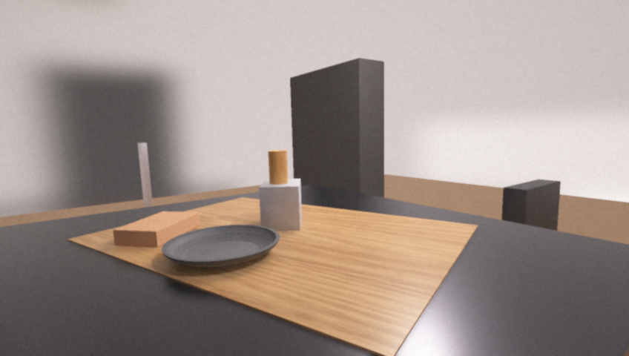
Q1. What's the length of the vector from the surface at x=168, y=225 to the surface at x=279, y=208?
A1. around 0.17 metres

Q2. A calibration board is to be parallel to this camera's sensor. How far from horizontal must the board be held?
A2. around 82°

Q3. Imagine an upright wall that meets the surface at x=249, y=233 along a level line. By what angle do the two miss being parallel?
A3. around 57°

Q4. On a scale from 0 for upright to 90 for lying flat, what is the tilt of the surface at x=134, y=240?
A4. around 0°

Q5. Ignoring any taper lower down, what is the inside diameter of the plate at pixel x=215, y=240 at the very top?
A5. around 0.14 metres

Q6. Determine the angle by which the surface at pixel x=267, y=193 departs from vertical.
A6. around 0°

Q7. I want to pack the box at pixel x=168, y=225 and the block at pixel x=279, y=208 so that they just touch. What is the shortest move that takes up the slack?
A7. around 0.12 metres

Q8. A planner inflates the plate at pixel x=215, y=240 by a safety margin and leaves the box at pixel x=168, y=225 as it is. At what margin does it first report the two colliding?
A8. around 0.03 metres

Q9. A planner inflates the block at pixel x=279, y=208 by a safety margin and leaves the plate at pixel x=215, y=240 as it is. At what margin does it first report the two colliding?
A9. around 0.03 metres

